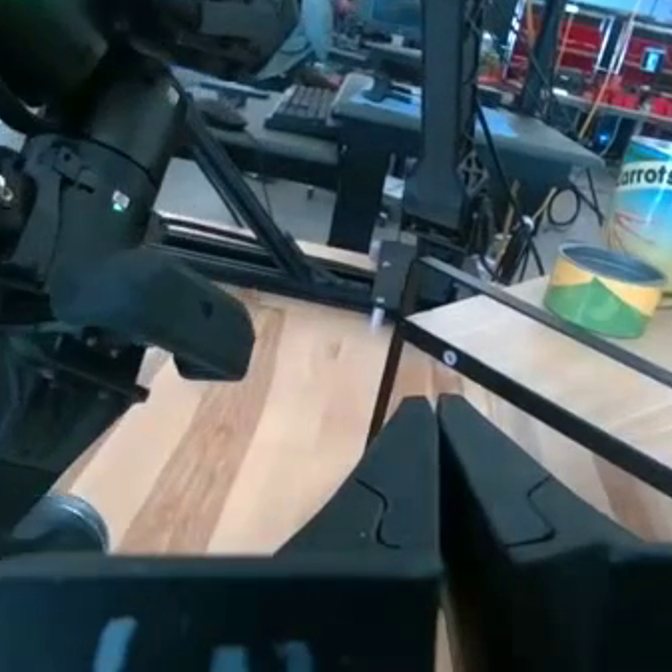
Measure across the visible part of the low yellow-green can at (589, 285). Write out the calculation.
Physical span ≈ 6.1 cm
Edges: (553, 273), (657, 308)
Span in the image = √((657 − 553)² + (308 − 273)²) = 110 px
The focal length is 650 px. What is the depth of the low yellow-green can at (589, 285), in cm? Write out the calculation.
Depth = focal length × physical span / span in the image = 650 × 6.1 / 110 = 36.0 cm
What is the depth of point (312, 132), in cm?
114.7
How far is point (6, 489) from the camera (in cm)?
22.3
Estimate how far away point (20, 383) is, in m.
0.218
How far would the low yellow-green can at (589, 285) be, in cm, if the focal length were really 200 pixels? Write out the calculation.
Depth = focal length × physical span / span in the image = 200 × 6.1 / 110 = 11.1 cm
